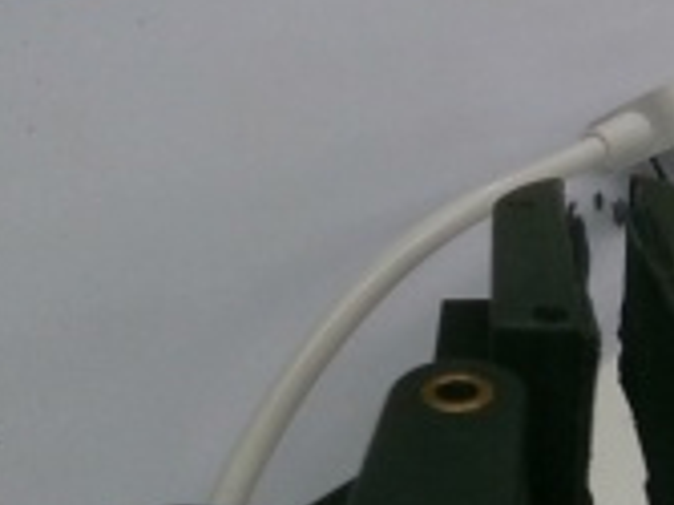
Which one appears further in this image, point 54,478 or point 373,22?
point 373,22

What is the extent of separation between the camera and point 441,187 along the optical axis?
250 mm

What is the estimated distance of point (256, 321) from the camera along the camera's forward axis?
0.229 metres

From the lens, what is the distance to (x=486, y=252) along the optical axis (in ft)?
0.767

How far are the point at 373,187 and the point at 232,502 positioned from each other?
10.9cm

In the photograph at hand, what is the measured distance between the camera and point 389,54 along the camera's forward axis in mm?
288

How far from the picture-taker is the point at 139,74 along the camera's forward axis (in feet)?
0.950

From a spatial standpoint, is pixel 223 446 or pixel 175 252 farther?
pixel 175 252

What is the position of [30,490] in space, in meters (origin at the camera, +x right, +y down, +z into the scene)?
(-0.064, 0.051, 0.208)

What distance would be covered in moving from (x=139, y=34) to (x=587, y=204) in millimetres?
159

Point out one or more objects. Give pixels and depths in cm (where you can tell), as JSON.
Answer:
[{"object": "pale table", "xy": [110, 183], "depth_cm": 26.2}, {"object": "white cable", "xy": [353, 313]}]

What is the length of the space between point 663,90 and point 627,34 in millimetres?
82

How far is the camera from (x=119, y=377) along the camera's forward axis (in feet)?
0.730

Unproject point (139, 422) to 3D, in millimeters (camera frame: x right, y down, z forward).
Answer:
(-43, 38, 215)

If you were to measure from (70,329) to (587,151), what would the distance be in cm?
13.5

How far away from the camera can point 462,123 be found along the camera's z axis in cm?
26.5

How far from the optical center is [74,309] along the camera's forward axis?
23.7 cm
